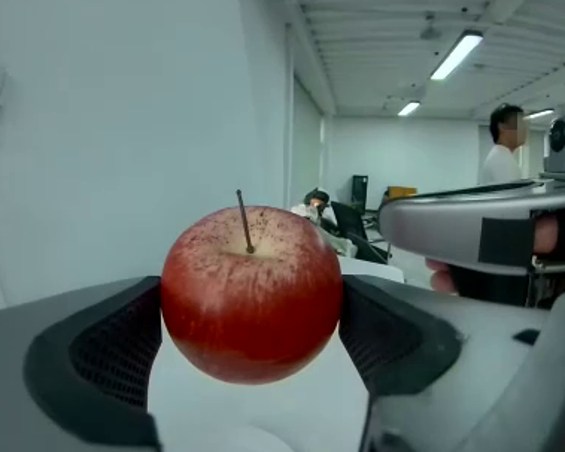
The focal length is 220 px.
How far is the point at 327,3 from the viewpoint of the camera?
4.808 ft

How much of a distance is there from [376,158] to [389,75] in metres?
2.559

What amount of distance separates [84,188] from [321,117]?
5243 mm

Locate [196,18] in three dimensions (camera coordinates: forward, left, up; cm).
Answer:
(58.2, 31.6, 78.3)

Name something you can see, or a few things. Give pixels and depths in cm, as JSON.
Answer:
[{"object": "apple", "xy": [252, 294], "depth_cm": 6.3}]

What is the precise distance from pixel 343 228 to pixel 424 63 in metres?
2.719

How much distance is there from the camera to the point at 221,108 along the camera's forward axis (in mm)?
897

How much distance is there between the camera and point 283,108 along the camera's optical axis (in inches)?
70.68

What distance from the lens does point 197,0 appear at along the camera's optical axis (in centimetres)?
55.2

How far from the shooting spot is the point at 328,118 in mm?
5118

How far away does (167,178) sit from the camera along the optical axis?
2.238ft

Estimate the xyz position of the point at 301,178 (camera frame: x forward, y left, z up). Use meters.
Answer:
(3.784, -0.341, 0.800)

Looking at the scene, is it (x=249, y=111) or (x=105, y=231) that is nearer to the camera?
(x=105, y=231)

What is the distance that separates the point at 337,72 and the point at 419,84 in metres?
1.621

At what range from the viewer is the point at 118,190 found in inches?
20.16

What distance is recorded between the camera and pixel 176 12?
19.31 inches

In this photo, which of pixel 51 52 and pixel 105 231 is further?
pixel 105 231

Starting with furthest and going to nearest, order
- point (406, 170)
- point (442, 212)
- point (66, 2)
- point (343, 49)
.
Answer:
1. point (406, 170)
2. point (343, 49)
3. point (66, 2)
4. point (442, 212)
